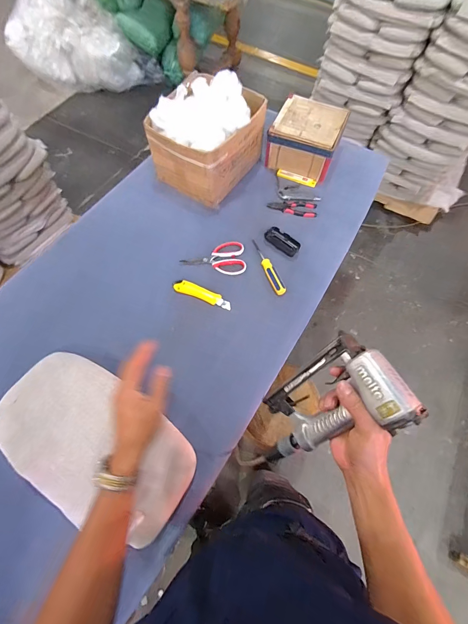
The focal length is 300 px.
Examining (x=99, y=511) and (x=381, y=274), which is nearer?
(x=99, y=511)

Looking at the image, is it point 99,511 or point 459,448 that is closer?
point 99,511

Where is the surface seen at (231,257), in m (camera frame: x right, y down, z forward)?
(-0.006, -0.161, 0.868)

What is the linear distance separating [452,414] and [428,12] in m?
1.752

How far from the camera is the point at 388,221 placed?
1999mm

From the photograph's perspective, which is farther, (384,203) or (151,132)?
(384,203)

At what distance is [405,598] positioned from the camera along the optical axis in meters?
0.300

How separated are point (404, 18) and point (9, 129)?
1.746 metres

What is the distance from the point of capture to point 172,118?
85.2cm

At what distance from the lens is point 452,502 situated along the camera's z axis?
1236 mm

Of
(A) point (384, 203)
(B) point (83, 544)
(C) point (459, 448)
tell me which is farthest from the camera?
(A) point (384, 203)

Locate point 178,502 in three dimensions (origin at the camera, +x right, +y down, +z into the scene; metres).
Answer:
(-0.113, 0.386, 0.599)

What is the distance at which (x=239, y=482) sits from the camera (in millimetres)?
1239

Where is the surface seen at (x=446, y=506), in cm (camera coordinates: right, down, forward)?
(88.6, 81.0, 123.0)

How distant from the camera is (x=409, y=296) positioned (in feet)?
5.409

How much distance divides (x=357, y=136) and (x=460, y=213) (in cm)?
109.2

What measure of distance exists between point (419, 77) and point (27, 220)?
2.059 meters

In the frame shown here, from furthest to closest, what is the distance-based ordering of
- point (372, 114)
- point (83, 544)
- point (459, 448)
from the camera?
point (372, 114), point (459, 448), point (83, 544)

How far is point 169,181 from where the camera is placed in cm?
97.5

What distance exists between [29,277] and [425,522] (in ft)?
5.611

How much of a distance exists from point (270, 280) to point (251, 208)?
0.277 meters

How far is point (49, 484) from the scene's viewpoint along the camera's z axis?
22.16 inches

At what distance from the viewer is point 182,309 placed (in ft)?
2.671
